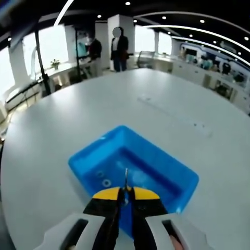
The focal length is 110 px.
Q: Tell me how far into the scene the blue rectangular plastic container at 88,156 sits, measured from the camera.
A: 18.3 cm, roughly.
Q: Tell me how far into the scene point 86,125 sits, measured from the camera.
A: 30.3 cm, roughly.
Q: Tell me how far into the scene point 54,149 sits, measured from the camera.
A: 23.6 cm, roughly.
